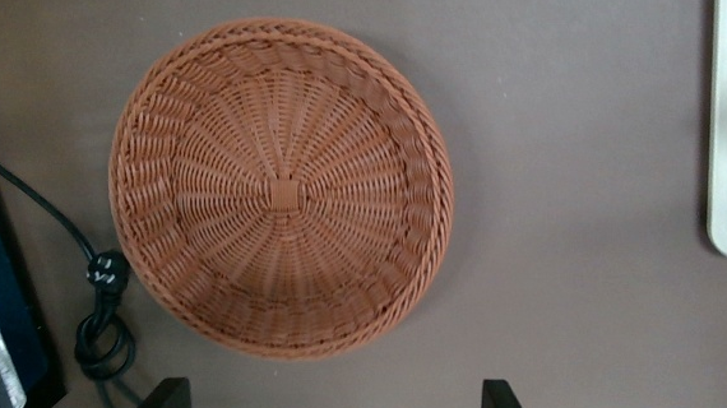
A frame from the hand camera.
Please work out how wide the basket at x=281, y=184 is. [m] ~0.289 metres.
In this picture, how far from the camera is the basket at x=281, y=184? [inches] ~17.9 inches.
